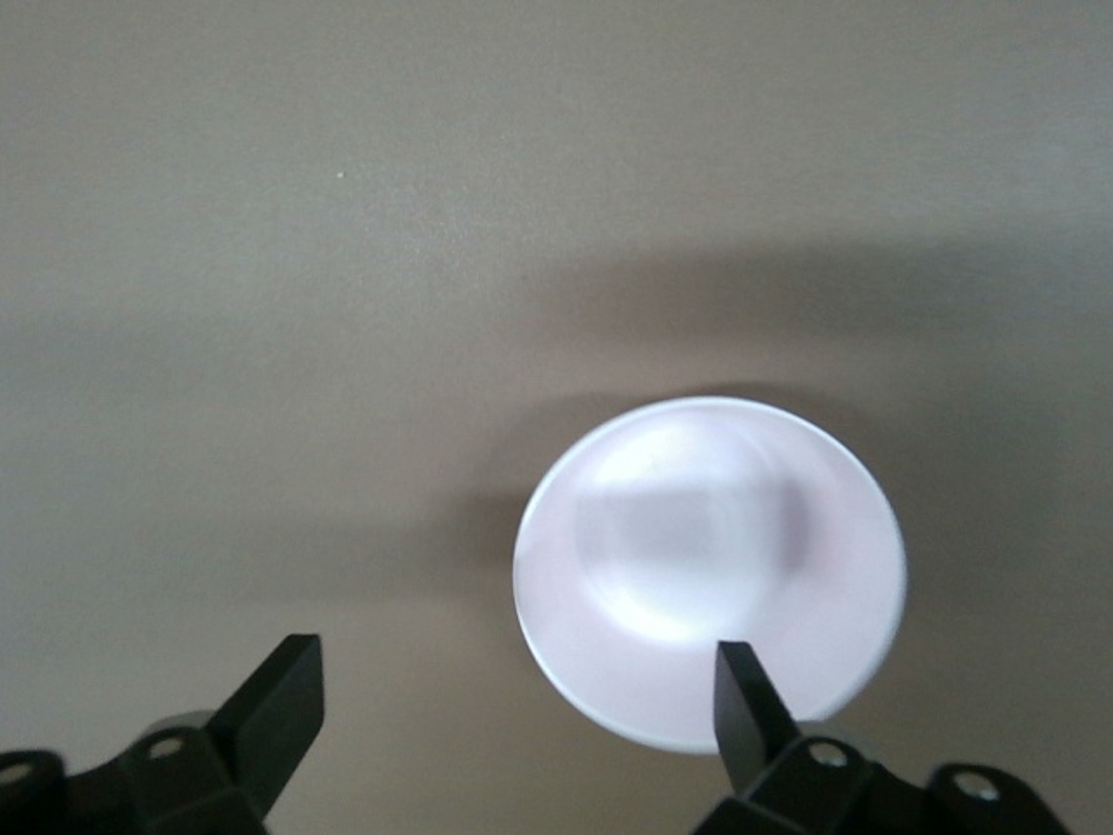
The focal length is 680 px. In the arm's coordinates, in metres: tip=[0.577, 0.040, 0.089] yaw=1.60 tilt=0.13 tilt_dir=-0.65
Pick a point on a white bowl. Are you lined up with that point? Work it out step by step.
White bowl: pixel (701, 522)
Going straight down, the gripper lands at: (550, 558)
Offset right in the image ≈ 0.054 m
Offset up in the image ≈ 0.008 m
Image right, in the arm's axes = (cos(yaw), sin(yaw)) = (cos(1.60), sin(1.60)) = (-0.029, 1.000)
Image up, in the arm's axes = (-sin(yaw), cos(yaw)) = (-1.000, -0.029)
Move = offset right · image right + offset up · image up = 0.054 · (-0.029, 1.000) + 0.008 · (-1.000, -0.029) = (-0.010, 0.054) m
Target = tip + move = (0.577, 0.040) + (-0.010, 0.054) = (0.567, 0.094) m
Distance to move = √((-0.010)² + 0.054²) = 0.055 m
Lined up (within 0.02 m)? 0.055 ≥ 0.02, so no
